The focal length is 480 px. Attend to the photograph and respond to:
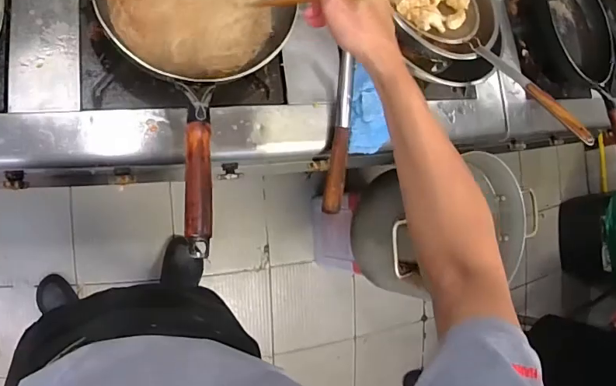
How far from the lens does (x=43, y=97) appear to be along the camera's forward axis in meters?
0.565

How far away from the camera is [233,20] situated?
0.630 metres

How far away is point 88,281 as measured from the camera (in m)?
1.261

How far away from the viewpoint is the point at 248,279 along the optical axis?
1.463m

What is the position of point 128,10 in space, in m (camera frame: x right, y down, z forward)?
(-0.237, -0.248, 0.580)

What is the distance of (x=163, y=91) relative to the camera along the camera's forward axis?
0.620 metres

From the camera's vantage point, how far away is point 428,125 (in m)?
0.439

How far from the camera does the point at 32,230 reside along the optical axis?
3.947ft

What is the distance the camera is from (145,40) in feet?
1.920

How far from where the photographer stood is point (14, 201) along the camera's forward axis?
119.0 cm

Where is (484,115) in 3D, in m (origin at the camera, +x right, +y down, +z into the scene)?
(0.353, -0.132, 0.885)

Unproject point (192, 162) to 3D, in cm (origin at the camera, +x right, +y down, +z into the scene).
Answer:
(-12.3, -3.2, 49.7)
